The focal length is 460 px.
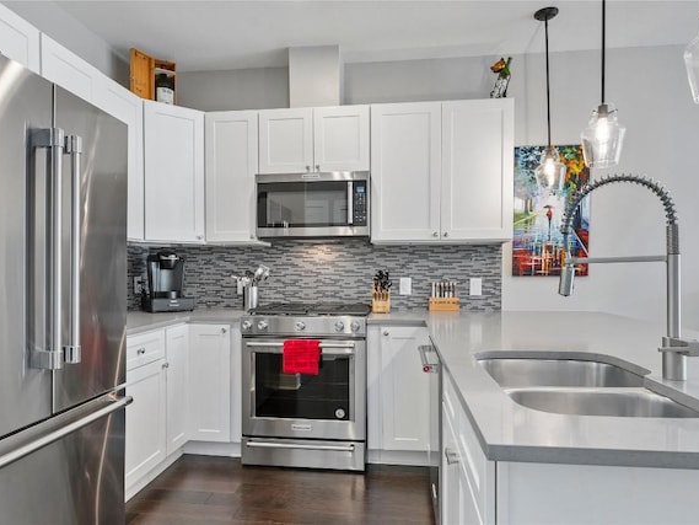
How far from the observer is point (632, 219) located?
3180 millimetres

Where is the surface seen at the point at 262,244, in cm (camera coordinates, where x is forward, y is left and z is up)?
(326, 62, 13)

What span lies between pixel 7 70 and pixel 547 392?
1664 millimetres

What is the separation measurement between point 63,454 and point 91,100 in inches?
73.0

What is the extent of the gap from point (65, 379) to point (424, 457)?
2.11 m

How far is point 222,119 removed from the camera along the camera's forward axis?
314cm

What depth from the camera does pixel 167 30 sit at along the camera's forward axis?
9.59ft

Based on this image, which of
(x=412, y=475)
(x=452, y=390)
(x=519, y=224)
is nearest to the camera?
(x=452, y=390)

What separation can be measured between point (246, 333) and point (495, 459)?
2.22 meters

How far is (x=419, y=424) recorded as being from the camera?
108 inches

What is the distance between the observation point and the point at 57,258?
1.29 m

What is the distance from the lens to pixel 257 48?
3168mm

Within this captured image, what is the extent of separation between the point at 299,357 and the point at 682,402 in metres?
1.99

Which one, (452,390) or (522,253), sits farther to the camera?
(522,253)

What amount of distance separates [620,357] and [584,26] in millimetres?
2384

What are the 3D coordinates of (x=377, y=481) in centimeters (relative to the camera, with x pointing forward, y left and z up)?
(259, -16, -124)

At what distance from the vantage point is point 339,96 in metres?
3.16

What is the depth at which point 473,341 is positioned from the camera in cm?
183

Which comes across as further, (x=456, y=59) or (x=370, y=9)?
(x=456, y=59)

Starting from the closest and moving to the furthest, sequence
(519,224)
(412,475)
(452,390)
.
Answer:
(452,390) < (412,475) < (519,224)

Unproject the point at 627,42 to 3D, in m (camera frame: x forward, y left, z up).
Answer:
(3.12, -1.88, 1.49)

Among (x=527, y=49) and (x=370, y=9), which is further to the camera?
(x=527, y=49)

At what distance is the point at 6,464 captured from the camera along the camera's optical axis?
3.78 feet
